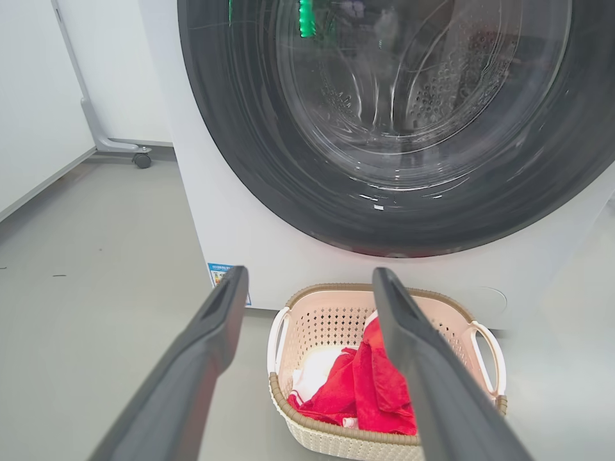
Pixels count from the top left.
[request] How far away does pixel (377, 32) sit from the point where this was shot (centimeters)?
[reply] 33.7cm
[request] what is distance between pixel (377, 32) and pixel (66, 61)
Measure in centimeters.
[reply] 111.1cm
[request] For my depth test, please say which of pixel (66, 61) and pixel (83, 256) is the farther object.
[reply] pixel (66, 61)
[request] Quick check: how far is pixel (91, 171) from pixel (165, 140) (centimeters)?
[reply] 29.6cm
[request] Is pixel (116, 404) nearer than 80cm to the camera or not?
[reply] yes
[request] distance camera pixel (165, 140)
Measure in centimeters.
[reply] 115.5cm
